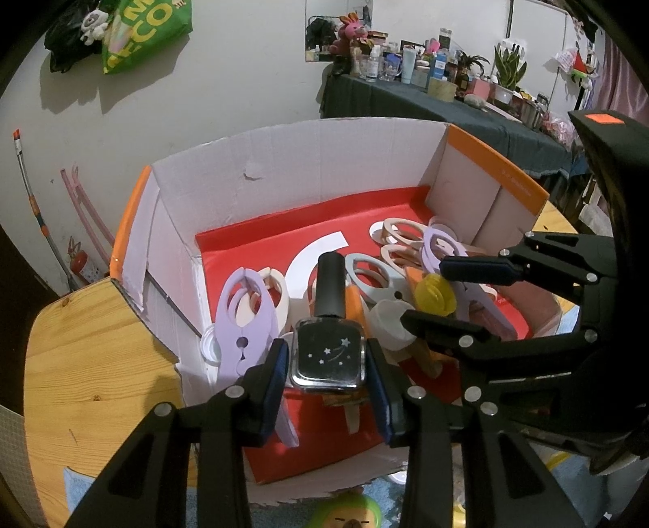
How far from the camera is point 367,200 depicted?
0.251 meters

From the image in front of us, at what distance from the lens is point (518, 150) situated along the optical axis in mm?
578

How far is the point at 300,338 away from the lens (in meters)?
0.109

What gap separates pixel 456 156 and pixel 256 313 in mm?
238

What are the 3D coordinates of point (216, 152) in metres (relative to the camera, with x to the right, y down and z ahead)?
(-0.079, -0.084, 0.159)

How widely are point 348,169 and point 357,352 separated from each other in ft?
0.552

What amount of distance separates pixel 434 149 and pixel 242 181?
0.193 meters

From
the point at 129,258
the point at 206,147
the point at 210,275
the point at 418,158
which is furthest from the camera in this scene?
the point at 418,158

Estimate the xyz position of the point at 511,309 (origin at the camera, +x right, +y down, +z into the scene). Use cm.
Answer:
(17.5, 3.9, 18.2)

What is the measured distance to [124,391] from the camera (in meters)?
0.140

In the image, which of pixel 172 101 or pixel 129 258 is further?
pixel 172 101

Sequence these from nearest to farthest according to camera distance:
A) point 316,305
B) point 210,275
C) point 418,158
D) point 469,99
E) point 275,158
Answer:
point 316,305
point 275,158
point 210,275
point 418,158
point 469,99

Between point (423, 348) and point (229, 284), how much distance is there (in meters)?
0.134

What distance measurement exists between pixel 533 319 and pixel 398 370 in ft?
0.590

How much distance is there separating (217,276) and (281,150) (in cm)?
12.0

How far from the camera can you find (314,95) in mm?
907

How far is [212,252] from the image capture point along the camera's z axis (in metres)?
0.217

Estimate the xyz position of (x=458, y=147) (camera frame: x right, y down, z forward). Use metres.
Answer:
(0.135, -0.120, 0.207)

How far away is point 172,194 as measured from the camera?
162mm

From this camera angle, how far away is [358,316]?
0.469 ft

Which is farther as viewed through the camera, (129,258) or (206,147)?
(206,147)

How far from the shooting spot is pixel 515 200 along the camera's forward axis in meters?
0.165

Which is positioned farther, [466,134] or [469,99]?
[469,99]
